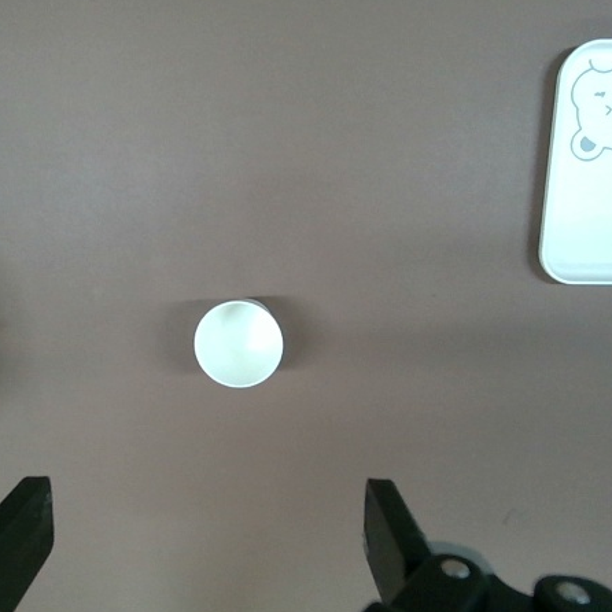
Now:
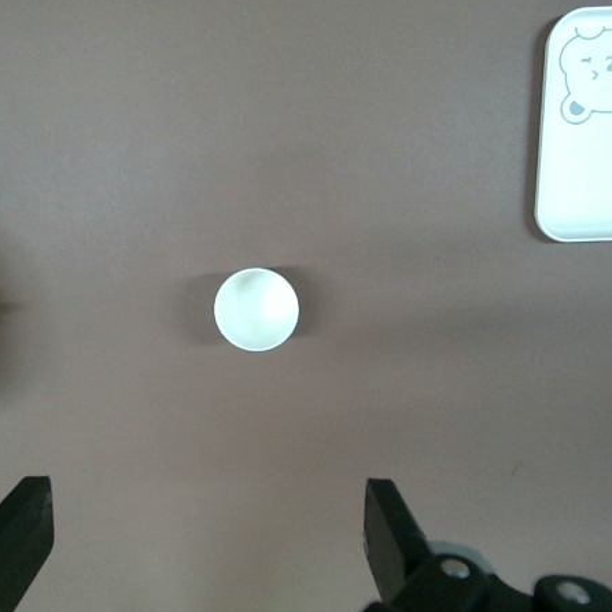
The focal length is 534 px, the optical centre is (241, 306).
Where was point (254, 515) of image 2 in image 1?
[232, 550]
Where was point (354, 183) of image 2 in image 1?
[350, 212]
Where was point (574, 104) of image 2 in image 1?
[585, 140]
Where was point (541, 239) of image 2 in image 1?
[543, 279]
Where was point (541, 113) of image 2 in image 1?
[549, 147]
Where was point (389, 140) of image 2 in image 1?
[387, 169]
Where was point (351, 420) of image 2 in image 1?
[337, 458]
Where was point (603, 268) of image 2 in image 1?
[608, 312]
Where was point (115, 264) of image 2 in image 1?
[97, 285]
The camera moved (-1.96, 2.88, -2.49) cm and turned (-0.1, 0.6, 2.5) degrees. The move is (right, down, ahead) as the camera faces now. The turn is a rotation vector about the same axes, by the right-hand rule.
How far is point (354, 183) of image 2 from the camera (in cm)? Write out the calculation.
Same point in image 1: (350, 212)
Lens distortion: small
With the camera's turn undone = (350, 212) rotated by (0.1, -0.6, -2.5) degrees = (340, 207)
Parallax in y = 207 - 183 = 24 px
Pixels from centre = 207 - 306 = -99 px
Depth = (focal length · move down - pixels from centre · move ahead) / parallax = (534 · 2.88 - (-99) · (-2.49)) / 24 = (1537.92 - 246.51) / 24 = 1291.41 / 24 = 53.8 cm
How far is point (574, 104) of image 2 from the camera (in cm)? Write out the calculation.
Same point in image 1: (585, 140)
Lens distortion: small
With the camera's turn undone = (585, 140) rotated by (0.1, -0.6, -2.5) degrees = (570, 125)
Parallax in y = 125 - 104 = 21 px
Pixels from centre = 125 - 306 = -181 px
Depth = (focal length · move down - pixels from centre · move ahead) / parallax = (534 · 2.88 - (-181) · (-2.49)) / 21 = (1537.92 - 450.69) / 21 = 1087.23 / 21 = 51.8 cm
